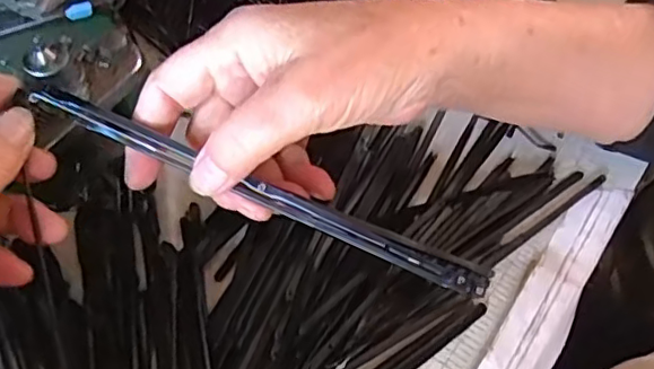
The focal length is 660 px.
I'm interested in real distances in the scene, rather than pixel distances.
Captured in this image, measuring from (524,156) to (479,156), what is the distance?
2.2 cm

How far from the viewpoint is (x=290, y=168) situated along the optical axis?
0.915 feet

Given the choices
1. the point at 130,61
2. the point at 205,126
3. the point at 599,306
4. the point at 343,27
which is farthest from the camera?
the point at 599,306

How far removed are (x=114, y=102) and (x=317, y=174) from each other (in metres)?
0.095

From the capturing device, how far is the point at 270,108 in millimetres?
233

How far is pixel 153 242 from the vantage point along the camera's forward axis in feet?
0.944

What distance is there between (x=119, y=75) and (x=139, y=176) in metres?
0.060

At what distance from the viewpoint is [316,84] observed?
0.233m

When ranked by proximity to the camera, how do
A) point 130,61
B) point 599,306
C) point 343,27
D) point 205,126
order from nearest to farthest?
point 343,27 → point 205,126 → point 130,61 → point 599,306

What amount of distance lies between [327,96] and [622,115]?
0.454ft

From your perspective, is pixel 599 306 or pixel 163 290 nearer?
pixel 163 290

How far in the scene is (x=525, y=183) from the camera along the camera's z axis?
0.308 metres

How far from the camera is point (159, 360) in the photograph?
25.9 cm

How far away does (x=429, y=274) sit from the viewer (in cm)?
26.0

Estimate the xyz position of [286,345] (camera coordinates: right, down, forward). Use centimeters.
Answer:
(-1.6, 6.4, 26.4)

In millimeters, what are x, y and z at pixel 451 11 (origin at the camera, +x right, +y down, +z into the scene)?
(47, -65, 249)

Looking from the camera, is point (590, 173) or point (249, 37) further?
point (590, 173)

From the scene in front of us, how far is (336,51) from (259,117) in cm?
3.6

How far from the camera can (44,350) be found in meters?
0.261

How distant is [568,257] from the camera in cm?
29.4

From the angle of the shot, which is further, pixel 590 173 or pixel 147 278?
pixel 590 173

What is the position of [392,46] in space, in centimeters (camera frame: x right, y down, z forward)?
(2.3, -4.9, 23.8)

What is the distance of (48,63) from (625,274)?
1.845 feet
